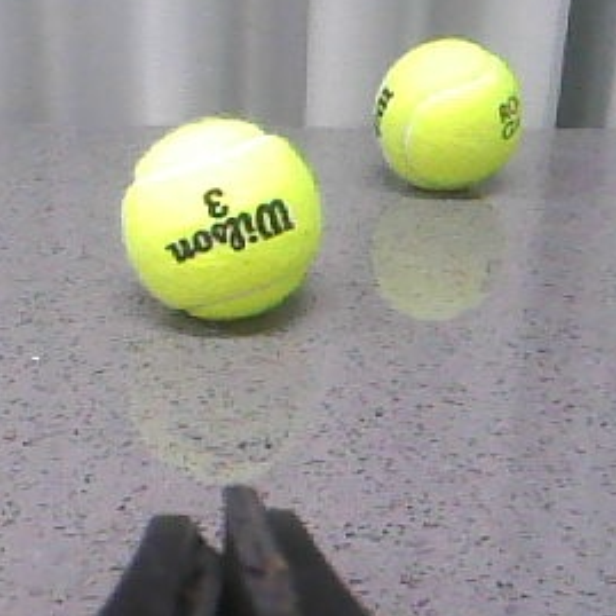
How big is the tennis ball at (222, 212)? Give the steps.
True span ≈ 6.4 cm
Edge pixels: (222, 120), (222, 319)
Span in pixels = 319 - 120 = 199 px
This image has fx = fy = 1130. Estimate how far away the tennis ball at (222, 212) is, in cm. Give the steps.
Distance from the camera = focal length * true span / span in pixels = 1130 * 6.4 / 199 = 36.3 cm
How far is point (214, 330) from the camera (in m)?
0.373
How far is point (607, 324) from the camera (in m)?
0.381
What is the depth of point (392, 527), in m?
0.269
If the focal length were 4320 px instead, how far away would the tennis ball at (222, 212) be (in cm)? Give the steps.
Distance from the camera = focal length * true span / span in pixels = 4320 * 6.4 / 199 = 138.9 cm
